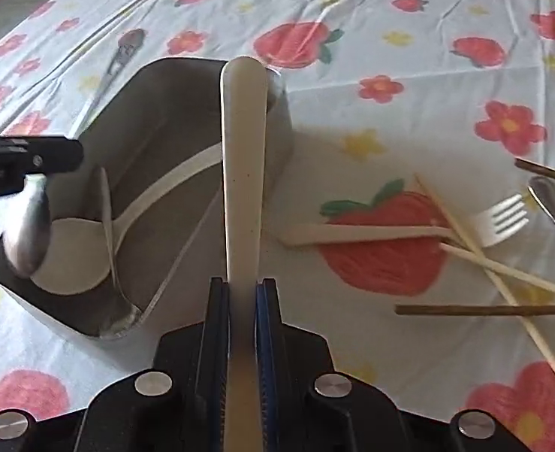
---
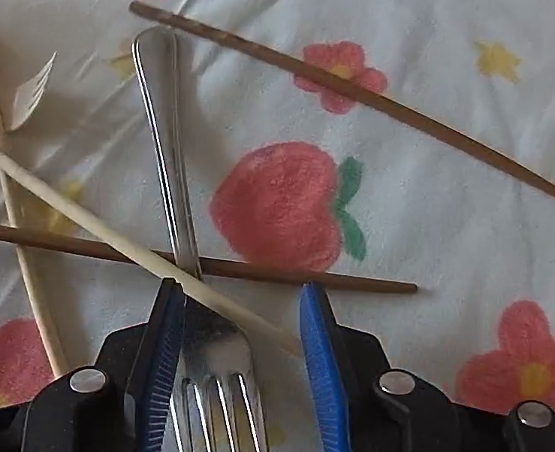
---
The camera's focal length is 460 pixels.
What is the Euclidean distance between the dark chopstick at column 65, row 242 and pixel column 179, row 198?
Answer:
about 0.043 m
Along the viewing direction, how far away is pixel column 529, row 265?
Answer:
about 0.153 m
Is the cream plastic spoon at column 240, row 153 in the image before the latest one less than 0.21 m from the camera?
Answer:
yes
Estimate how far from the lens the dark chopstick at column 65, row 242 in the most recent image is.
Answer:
about 0.146 m
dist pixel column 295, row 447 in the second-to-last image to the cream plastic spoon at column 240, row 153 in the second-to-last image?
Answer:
about 0.080 m
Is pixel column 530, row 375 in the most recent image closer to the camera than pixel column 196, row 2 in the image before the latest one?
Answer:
yes
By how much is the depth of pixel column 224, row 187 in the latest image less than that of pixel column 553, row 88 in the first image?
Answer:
0.169 m
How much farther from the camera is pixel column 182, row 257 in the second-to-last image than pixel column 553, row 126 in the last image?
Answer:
0.046 m
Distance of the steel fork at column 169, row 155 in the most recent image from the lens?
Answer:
about 0.161 m
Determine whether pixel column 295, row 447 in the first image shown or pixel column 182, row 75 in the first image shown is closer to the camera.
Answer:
pixel column 295, row 447 in the first image shown
